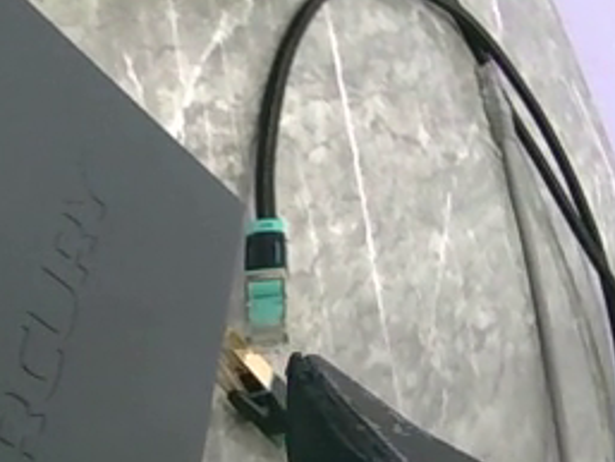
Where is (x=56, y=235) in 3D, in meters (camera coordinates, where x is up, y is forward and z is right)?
(-0.001, 0.191, -0.052)

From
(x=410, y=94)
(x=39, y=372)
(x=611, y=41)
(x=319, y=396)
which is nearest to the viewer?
(x=319, y=396)

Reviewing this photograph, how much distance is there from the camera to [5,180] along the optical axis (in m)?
0.184

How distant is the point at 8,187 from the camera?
18.4 cm

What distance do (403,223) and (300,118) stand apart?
0.072 meters

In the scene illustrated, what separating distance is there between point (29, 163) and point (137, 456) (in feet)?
0.214

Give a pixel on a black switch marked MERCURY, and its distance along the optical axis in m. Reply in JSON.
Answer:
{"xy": [10, 396], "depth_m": 0.167}

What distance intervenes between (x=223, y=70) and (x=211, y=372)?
13.2cm

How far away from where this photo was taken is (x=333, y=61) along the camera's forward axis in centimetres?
39.2

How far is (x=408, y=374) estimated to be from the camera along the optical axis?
358 mm

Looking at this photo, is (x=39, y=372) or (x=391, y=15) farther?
(x=391, y=15)

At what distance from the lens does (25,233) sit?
184mm

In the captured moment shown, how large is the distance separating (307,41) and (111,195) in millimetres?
186

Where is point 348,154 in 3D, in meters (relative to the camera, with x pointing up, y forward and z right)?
(0.030, 0.375, 0.014)

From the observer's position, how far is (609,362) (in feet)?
1.865

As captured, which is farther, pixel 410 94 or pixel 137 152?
pixel 410 94

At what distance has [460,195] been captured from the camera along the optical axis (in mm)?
460

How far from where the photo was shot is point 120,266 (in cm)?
20.5
